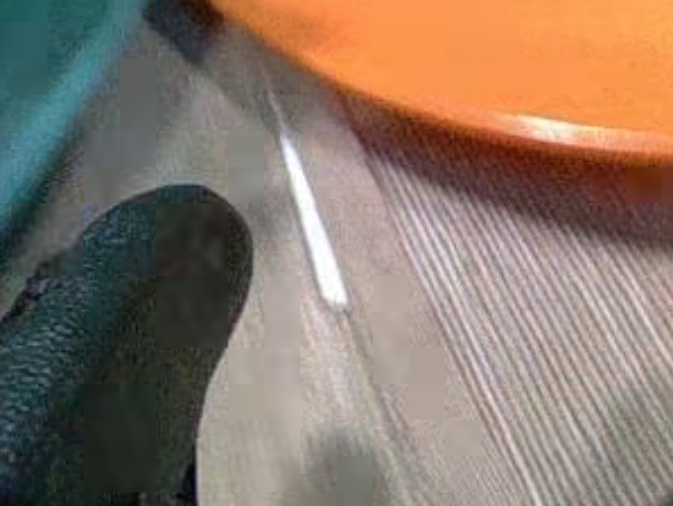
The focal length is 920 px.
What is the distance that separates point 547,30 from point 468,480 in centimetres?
7.4

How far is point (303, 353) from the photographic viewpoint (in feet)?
0.45

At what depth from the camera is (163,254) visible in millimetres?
82

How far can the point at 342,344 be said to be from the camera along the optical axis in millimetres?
137

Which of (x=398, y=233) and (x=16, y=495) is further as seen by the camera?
(x=398, y=233)

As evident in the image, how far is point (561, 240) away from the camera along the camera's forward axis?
0.443ft

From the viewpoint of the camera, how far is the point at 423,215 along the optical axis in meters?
0.14

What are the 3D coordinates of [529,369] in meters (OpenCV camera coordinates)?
(0.027, 0.016, 0.127)

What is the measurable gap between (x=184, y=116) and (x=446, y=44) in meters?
0.05

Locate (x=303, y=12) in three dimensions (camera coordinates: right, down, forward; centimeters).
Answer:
(-0.5, -4.2, 16.3)

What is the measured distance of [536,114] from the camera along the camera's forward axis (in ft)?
0.42

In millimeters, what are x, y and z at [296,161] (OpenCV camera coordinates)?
(-6, -15, 157)

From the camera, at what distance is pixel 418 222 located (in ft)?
0.47

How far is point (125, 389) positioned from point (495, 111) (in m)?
0.07

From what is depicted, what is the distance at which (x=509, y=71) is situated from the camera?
143 mm

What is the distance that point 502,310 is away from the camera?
0.13m

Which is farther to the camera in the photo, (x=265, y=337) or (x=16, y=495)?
(x=265, y=337)

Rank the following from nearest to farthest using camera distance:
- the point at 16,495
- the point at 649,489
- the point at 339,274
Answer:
1. the point at 16,495
2. the point at 649,489
3. the point at 339,274

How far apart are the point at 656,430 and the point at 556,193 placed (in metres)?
0.04

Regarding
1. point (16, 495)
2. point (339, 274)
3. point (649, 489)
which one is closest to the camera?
point (16, 495)

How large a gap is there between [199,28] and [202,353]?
0.324 feet

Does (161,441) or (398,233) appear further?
(398,233)

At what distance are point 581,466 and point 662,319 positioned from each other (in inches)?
0.92
